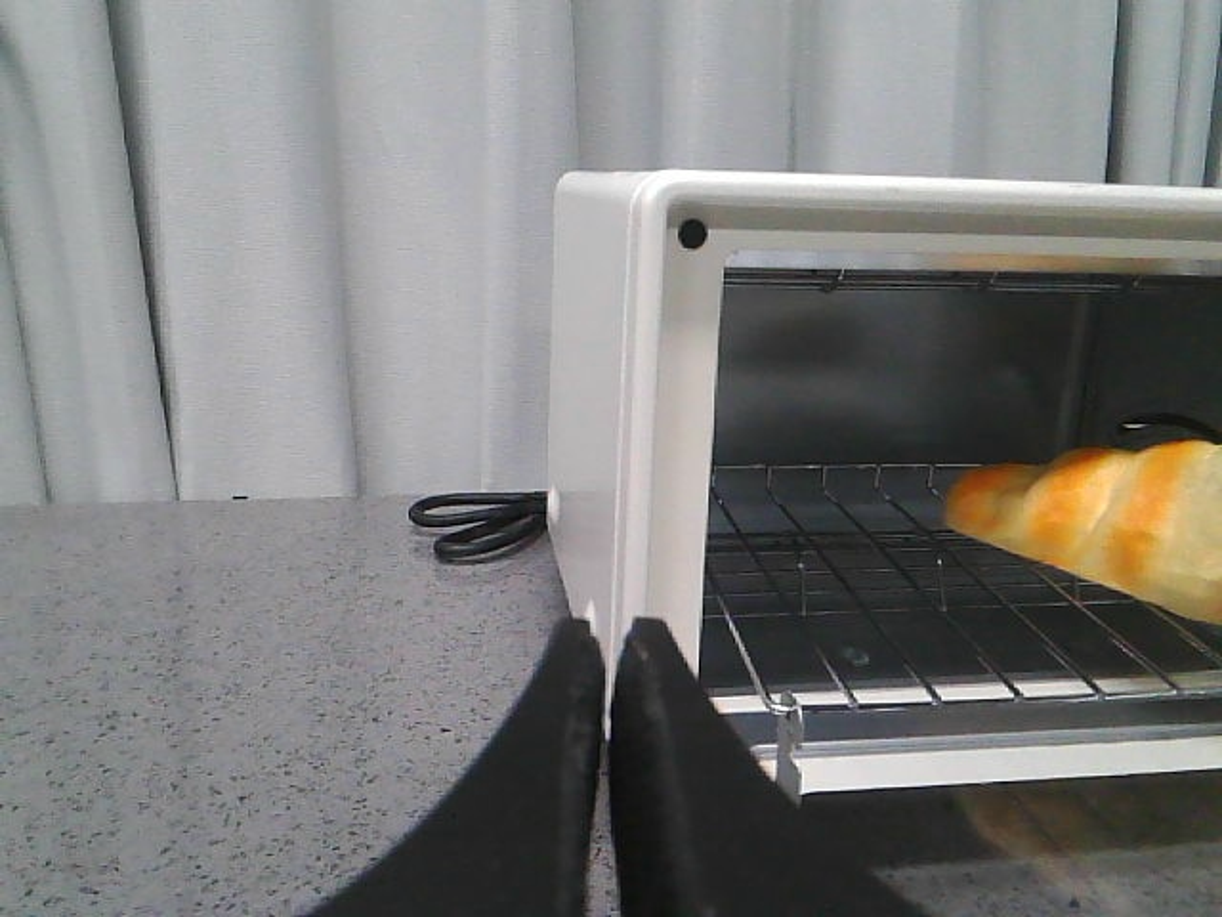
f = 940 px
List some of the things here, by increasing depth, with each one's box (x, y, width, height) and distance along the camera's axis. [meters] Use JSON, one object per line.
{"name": "white toaster oven", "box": [548, 172, 674, 621], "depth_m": 0.511}
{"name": "black power cord", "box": [409, 491, 137, 73], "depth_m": 0.538}
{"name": "white curtain", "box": [0, 0, 1222, 504], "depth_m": 0.560}

